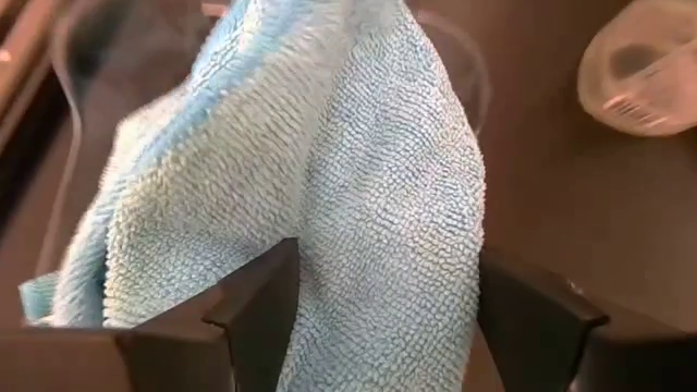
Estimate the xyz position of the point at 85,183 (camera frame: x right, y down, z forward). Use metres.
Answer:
(-0.178, -0.011, 0.233)

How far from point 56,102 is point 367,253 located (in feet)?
0.863

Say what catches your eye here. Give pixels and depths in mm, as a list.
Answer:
- turquoise towel (359, 186): 108 mm

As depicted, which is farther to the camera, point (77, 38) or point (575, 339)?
point (77, 38)

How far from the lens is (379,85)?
0.382ft

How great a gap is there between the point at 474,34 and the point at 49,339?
27.6cm

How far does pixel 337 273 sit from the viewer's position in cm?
10.5

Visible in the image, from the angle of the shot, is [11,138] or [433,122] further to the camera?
[11,138]

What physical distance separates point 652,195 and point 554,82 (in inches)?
3.81

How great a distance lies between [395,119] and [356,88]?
0.017 meters

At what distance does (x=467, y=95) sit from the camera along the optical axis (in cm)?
24.1

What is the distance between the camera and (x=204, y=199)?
0.324ft

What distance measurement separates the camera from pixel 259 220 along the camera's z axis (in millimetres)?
105

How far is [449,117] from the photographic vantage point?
0.111 metres

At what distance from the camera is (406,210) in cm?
10.2

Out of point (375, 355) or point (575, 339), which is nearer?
point (575, 339)

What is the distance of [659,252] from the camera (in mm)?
220

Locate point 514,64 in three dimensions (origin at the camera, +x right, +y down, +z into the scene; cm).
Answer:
(11.3, -9.4, 24.3)
